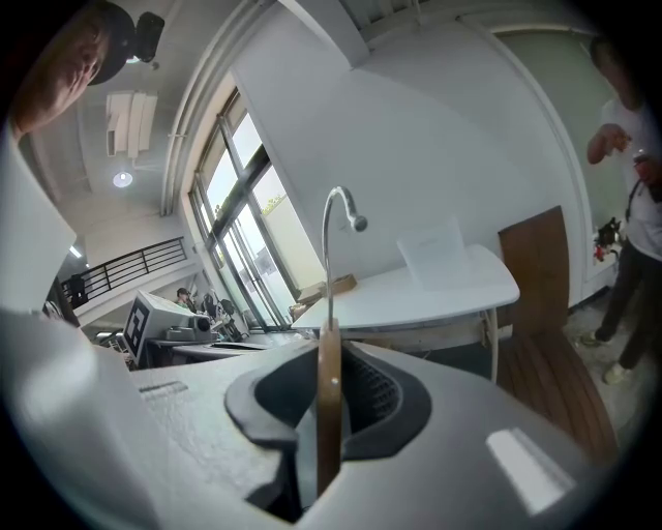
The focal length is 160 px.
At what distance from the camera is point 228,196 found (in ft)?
8.21

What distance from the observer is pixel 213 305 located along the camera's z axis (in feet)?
11.30

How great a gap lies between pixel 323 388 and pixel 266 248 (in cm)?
261.9

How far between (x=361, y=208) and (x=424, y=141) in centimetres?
70.6

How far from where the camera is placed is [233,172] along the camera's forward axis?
2.43 meters

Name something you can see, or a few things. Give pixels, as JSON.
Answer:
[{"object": "metal hook", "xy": [358, 223]}]

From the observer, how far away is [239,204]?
2.45 metres

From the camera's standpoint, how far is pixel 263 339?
3.19m

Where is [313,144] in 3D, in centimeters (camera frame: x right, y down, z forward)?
(-15.5, -110.8, 122.8)

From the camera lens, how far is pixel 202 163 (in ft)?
9.89

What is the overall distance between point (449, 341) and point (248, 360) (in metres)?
1.52

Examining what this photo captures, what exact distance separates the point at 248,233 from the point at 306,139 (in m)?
1.99

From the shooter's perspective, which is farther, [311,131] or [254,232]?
[254,232]

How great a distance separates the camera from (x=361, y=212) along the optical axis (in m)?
1.24

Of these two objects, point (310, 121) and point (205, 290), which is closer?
point (310, 121)

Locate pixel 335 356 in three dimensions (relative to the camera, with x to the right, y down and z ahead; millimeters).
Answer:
(3, 58, 91)

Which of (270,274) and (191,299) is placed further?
(191,299)

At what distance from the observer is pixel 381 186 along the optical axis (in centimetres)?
110.3
